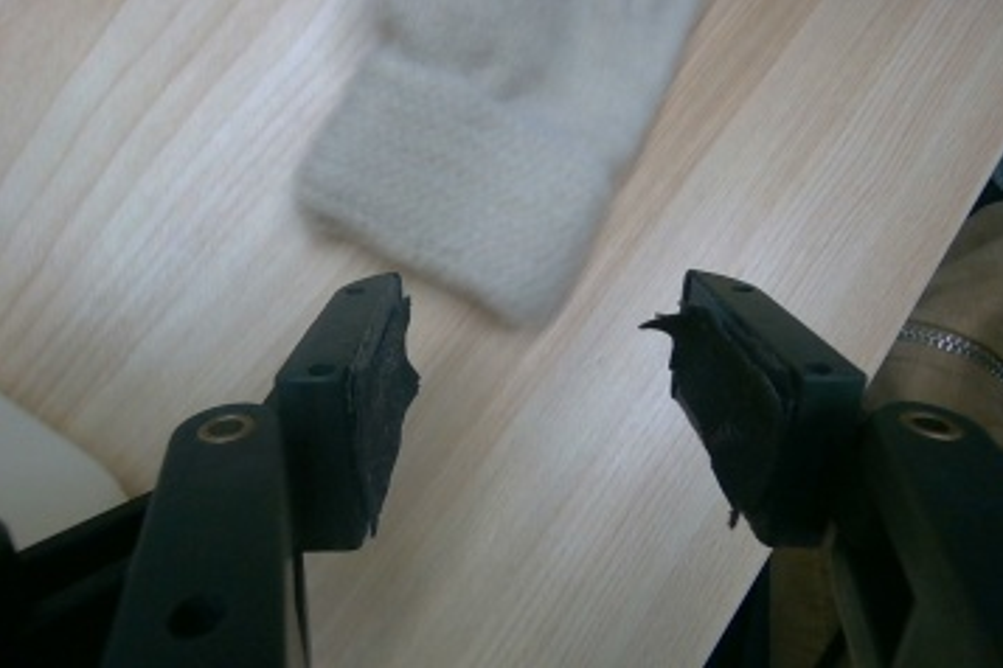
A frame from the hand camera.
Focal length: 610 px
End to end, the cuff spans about 8.2 centimeters.
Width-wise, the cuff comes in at 5.2 centimeters.
